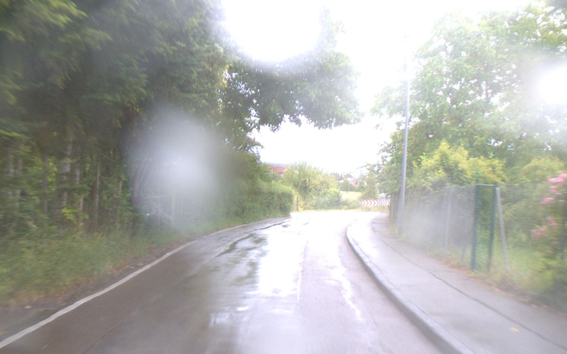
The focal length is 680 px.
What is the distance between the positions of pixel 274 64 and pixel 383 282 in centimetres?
827

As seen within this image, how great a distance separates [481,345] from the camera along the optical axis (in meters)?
6.41

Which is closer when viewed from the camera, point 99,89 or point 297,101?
point 99,89

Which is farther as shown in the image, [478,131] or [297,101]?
[478,131]

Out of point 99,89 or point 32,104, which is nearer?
point 32,104

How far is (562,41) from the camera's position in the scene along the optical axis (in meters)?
26.3

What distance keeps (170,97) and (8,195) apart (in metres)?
6.29

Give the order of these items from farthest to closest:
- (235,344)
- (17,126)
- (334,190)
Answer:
1. (334,190)
2. (17,126)
3. (235,344)

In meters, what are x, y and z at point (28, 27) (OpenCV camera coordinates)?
(-2.69, -1.50, 7.27)

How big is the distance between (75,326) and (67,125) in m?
4.54

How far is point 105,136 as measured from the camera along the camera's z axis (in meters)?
14.6

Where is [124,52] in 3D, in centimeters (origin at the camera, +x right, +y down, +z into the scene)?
(-223, -167, 964)

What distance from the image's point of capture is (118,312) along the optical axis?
27.8 feet

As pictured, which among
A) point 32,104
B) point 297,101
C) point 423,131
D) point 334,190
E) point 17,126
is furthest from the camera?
point 334,190

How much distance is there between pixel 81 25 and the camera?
819cm

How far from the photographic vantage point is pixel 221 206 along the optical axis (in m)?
26.1

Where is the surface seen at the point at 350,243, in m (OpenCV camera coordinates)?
(1.97, 1.88, 20.06)

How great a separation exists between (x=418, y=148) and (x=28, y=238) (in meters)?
23.2

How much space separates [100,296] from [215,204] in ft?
50.7

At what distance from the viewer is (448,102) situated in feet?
87.2

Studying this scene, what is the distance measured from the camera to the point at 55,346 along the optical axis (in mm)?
6660

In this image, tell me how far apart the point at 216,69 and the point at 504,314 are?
752cm

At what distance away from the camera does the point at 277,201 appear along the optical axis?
41.1m
